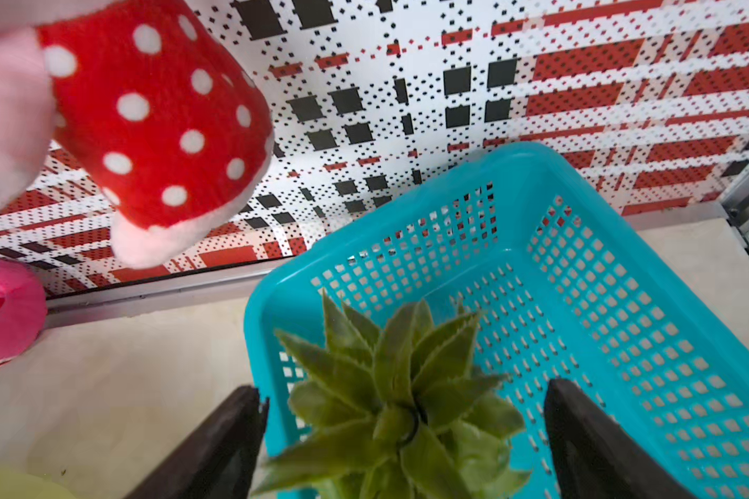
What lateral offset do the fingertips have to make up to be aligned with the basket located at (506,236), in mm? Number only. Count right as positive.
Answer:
102
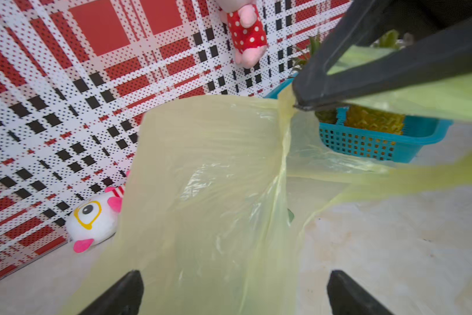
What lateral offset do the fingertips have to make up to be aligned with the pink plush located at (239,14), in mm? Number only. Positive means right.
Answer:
11
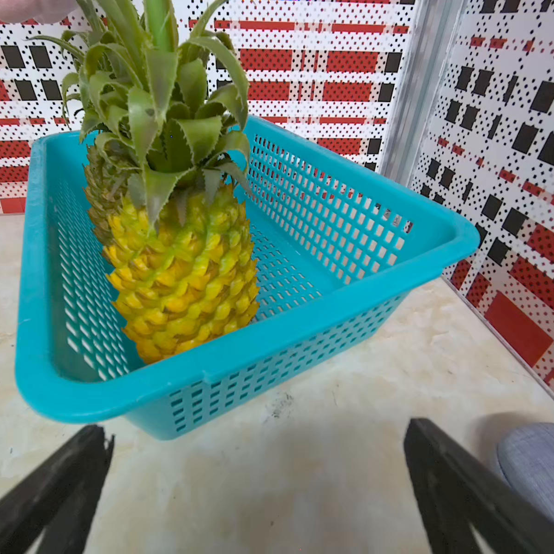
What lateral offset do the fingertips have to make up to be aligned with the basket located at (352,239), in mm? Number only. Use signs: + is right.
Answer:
92
